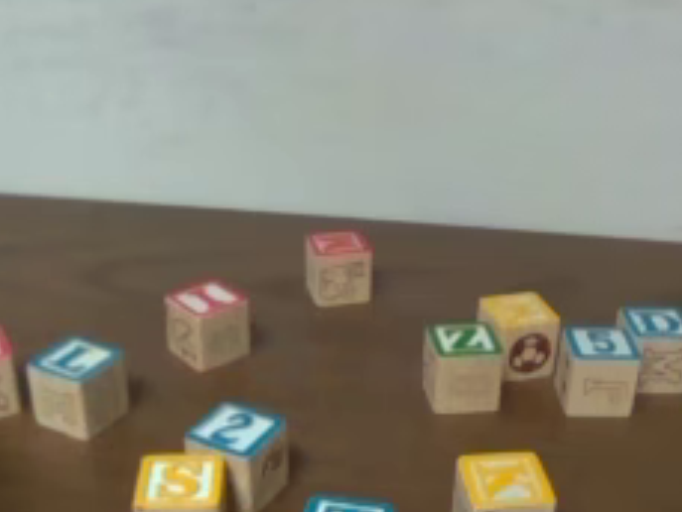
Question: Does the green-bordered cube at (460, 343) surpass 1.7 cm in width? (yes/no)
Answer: yes

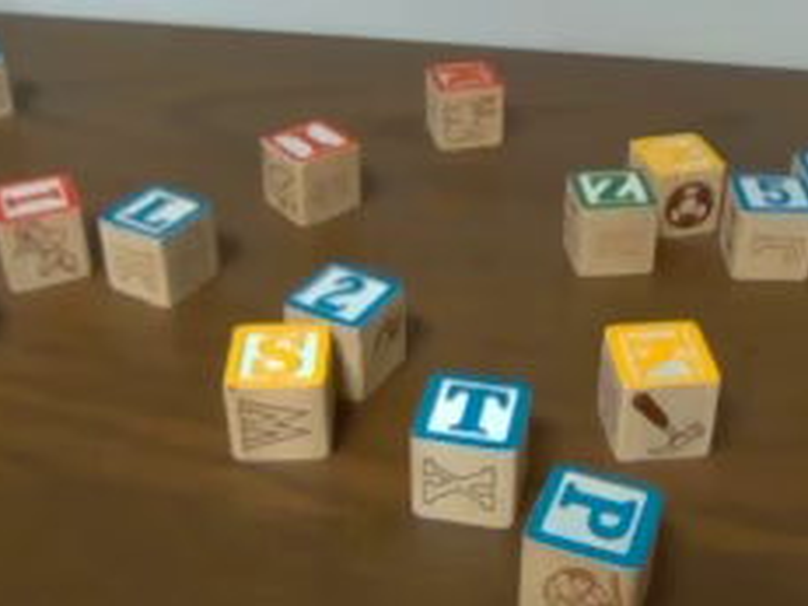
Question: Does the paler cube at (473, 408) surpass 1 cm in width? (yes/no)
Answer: yes

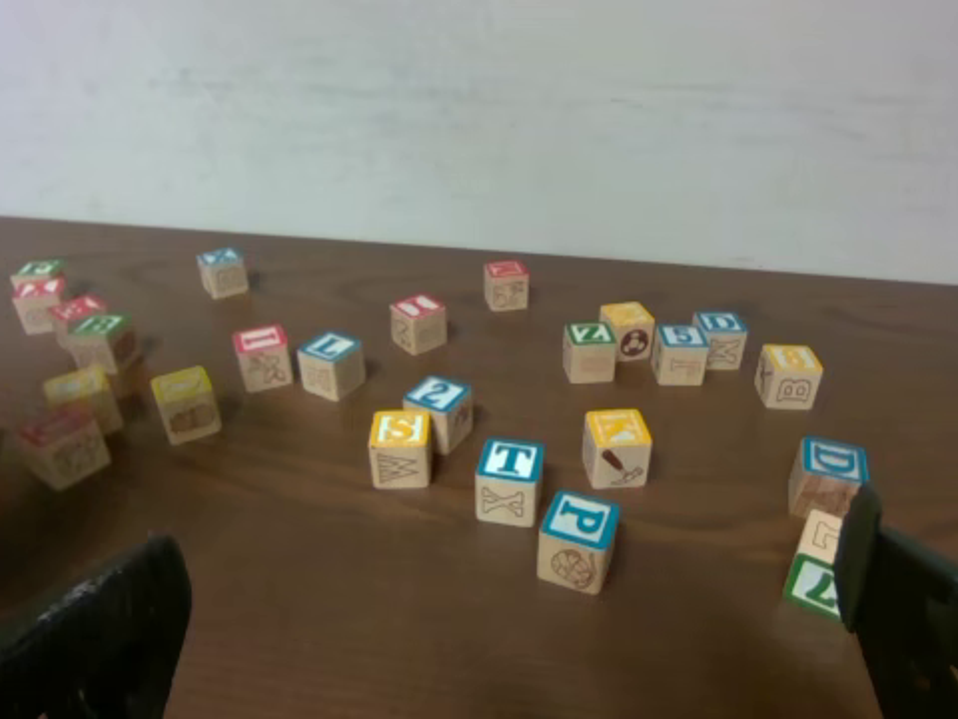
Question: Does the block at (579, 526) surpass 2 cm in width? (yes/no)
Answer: yes

